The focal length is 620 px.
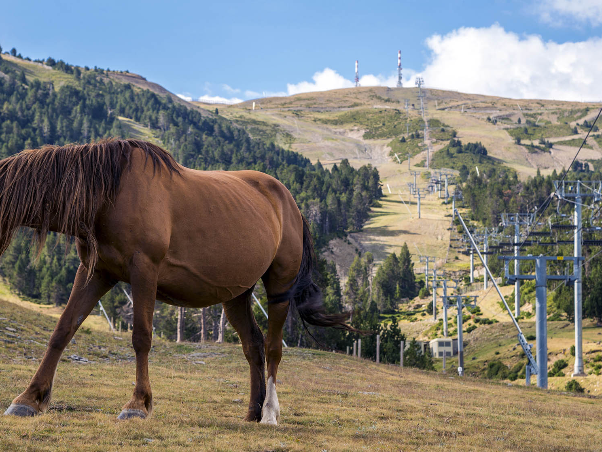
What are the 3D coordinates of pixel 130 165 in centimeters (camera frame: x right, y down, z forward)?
(-184, -65, 672)

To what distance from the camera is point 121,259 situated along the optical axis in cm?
640

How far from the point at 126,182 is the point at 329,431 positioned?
3.78m

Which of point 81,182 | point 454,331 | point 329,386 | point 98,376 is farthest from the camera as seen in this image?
point 454,331

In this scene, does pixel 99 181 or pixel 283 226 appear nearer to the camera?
pixel 99 181

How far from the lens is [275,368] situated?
26.9 feet

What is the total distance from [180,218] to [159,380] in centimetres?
644

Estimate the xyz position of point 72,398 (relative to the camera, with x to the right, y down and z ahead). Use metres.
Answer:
(-3.03, 2.29, 8.23)

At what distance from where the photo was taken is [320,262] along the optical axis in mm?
51143

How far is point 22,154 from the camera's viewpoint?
6.56 m

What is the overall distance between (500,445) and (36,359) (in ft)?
37.1

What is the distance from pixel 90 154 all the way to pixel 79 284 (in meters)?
1.43

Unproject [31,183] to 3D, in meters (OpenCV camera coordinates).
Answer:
(-2.75, -0.43, 6.30)

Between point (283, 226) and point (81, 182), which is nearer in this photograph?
point (81, 182)

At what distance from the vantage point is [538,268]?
29323 mm

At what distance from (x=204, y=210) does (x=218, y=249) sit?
1.57 feet

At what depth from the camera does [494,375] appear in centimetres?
5408

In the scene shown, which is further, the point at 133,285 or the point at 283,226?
the point at 283,226

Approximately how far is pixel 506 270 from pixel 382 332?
1609cm

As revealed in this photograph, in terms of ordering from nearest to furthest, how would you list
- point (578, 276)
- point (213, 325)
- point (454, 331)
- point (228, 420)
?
point (228, 420) < point (578, 276) < point (213, 325) < point (454, 331)

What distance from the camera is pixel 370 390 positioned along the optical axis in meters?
14.5

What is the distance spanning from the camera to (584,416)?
13.0 m

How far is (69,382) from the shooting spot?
1017 cm
